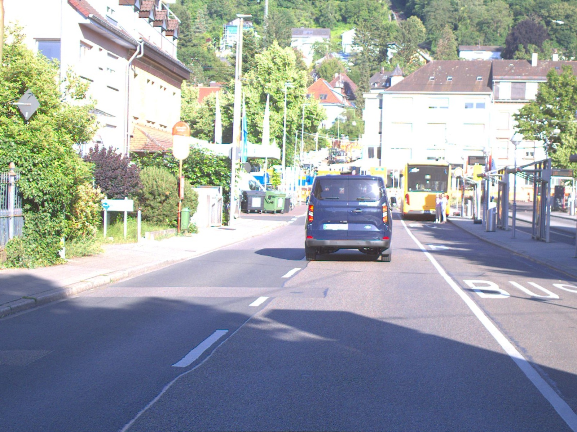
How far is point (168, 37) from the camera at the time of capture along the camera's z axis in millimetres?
60041

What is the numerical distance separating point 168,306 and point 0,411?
329 inches

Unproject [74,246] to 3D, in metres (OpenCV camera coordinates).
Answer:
(-3.97, 0.55, 22.84)

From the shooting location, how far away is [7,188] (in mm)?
22239

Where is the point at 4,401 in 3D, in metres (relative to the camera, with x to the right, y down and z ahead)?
(-2.14, 1.39, 9.28)

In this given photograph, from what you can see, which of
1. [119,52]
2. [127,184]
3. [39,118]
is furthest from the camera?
[119,52]

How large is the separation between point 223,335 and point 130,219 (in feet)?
86.3

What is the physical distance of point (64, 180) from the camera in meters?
22.5

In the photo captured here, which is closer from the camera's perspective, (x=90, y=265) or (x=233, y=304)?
(x=233, y=304)

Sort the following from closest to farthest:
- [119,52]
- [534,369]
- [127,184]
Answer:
1. [534,369]
2. [127,184]
3. [119,52]

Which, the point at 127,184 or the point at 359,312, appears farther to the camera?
the point at 127,184

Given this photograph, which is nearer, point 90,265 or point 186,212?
point 90,265

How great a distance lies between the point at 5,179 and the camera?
2223cm

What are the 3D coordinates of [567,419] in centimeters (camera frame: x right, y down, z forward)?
(197, 143, 874)

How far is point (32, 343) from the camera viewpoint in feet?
42.4

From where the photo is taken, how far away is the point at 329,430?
8188 millimetres

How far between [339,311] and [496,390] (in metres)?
6.75

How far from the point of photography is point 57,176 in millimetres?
22328

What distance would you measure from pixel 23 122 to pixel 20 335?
9396 mm

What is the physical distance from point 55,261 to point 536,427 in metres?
15.3

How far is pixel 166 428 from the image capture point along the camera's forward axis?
817 cm

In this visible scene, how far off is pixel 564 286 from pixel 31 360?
42.9ft

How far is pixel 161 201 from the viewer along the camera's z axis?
39661 millimetres
